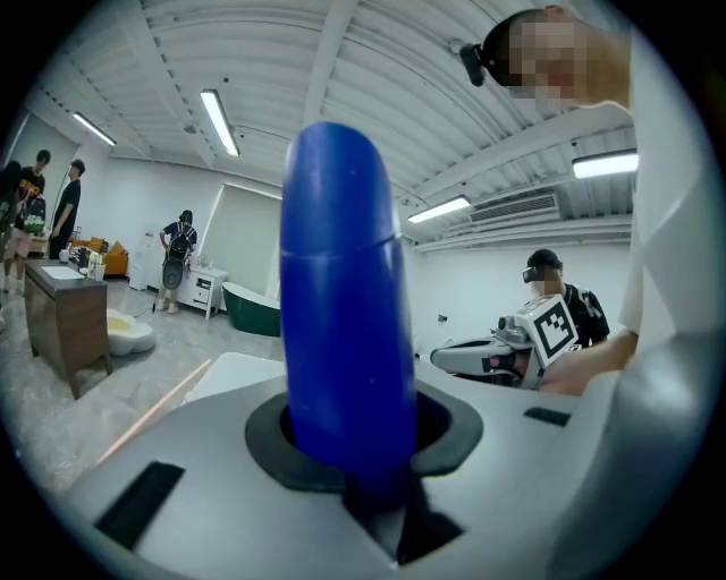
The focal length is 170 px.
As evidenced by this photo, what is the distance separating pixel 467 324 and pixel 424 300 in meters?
1.292

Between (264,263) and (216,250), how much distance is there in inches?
40.02

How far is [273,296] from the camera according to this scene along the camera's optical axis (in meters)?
3.182

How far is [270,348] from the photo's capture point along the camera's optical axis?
226.2cm

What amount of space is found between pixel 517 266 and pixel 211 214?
558.0 centimetres

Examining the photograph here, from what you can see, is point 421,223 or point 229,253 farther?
point 421,223

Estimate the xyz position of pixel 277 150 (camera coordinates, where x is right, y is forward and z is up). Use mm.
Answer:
(-1272, 2028, 2060)

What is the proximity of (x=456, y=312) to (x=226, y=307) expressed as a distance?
13.702 feet

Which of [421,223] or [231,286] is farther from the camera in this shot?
[421,223]

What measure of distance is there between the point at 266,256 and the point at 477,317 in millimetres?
4153

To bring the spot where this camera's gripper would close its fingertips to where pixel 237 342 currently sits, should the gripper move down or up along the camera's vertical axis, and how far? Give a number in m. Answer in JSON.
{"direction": "down", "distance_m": 0.760}

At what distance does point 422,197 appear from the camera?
7.494 ft

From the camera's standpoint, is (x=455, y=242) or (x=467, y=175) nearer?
(x=467, y=175)

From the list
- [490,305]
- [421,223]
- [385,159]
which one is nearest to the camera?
[385,159]

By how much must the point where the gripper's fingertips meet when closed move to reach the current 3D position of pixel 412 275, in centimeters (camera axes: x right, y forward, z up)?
(130.5, 417.3, 30.3)

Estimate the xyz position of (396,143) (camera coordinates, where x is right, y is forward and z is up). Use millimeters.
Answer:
(404, 1606, 1639)

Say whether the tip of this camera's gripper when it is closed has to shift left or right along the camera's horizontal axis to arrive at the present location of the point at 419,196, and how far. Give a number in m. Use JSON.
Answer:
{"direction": "right", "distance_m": 0.852}

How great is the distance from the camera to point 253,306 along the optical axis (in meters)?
2.398

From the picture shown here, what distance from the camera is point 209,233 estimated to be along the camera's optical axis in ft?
8.485

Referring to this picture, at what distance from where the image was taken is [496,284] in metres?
2.496

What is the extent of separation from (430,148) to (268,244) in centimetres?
314.4

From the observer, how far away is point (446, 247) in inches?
135.01

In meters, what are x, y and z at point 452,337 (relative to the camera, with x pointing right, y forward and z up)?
(1.786, 3.055, -1.020)

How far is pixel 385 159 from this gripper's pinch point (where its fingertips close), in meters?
2.512

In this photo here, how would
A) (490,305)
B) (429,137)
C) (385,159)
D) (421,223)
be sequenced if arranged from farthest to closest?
(421,223) > (490,305) > (385,159) > (429,137)

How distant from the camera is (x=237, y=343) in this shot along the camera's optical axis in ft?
6.611

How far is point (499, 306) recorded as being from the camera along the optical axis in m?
2.360
